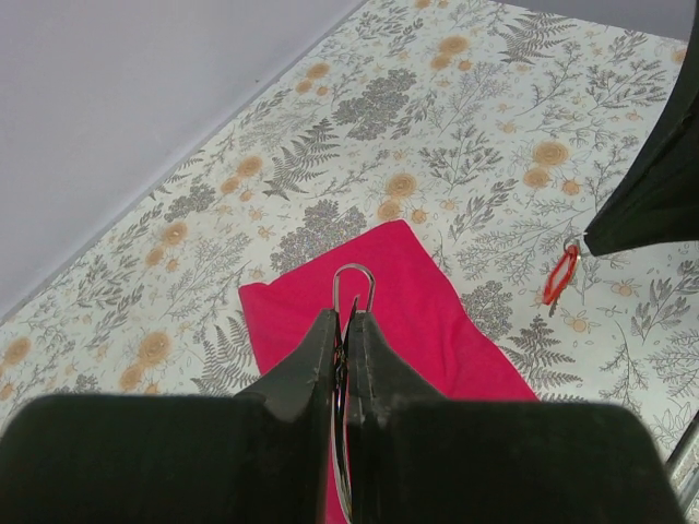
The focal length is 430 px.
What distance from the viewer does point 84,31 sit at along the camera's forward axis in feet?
1.726

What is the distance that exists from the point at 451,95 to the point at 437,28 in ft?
0.544

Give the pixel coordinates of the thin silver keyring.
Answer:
[353,286]

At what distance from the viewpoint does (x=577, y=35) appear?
0.594 meters

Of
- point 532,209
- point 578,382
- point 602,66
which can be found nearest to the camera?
point 578,382

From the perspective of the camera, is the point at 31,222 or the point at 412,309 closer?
the point at 412,309

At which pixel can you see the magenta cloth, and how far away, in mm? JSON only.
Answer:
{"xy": [415, 306], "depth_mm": 435}

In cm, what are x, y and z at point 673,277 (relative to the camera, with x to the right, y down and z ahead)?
(30.7, 0.9, 40.1)

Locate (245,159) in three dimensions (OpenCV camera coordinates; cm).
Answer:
(-16.2, -16.3, 64.1)

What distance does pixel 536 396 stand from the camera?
381 mm

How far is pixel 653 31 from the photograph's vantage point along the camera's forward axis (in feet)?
1.903

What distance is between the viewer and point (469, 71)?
0.612 m

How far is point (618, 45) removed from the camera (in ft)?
1.854

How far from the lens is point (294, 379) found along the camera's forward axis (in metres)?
0.085

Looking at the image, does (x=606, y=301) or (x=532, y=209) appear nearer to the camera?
(x=606, y=301)

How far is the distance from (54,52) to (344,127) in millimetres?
374

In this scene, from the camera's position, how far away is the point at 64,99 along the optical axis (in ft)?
1.795

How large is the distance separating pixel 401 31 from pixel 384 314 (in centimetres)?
51.8

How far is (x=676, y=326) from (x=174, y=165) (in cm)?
69.5
